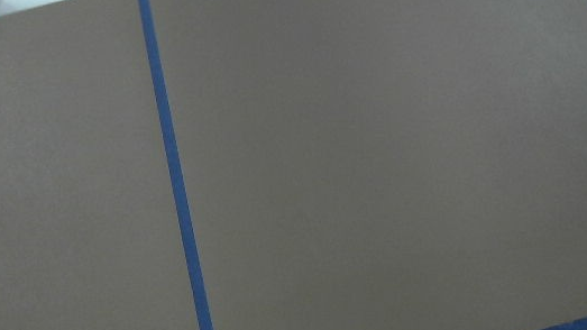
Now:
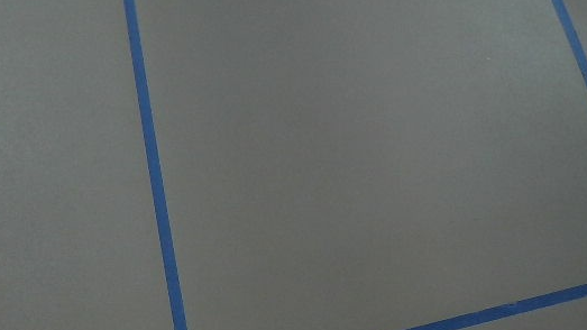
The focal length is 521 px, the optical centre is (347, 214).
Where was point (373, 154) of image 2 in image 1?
[409, 165]
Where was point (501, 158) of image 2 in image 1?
[548, 165]
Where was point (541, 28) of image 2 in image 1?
[585, 23]
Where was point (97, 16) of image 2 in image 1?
[115, 30]
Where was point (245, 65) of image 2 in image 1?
[270, 76]
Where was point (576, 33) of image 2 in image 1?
out of view
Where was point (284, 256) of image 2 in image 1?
[318, 277]
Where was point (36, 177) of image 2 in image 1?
[57, 201]
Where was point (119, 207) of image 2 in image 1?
[144, 229]
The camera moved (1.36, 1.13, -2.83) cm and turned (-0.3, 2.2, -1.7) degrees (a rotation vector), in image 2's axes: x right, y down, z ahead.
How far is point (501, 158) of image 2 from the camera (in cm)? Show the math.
Match in image 1: (548, 165)
Lens distortion: small
Corrected for the turn = (548, 165) rotated by (0.3, -2.2, 1.7) degrees = (527, 169)
Parallax in x = 527 - 501 = 26 px
Pixels from centre = 527 - 347 = 180 px
Depth = (focal length * move right - pixels from centre * move ahead) / parallax = (521 * 1.36 - 180 * (-2.83)) / 26 = (708.56 - (-509.4)) / 26 = 1217.96 / 26 = 46.8 cm
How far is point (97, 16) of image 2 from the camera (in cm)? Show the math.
Match in image 1: (115, 30)
Lens distortion: small
Corrected for the turn = (115, 30) rotated by (0.3, -2.2, 1.7) degrees = (96, 16)
Parallax in x = 96 - 97 = -1 px, too small to triangulate
Depth by eye: about 49.4 cm
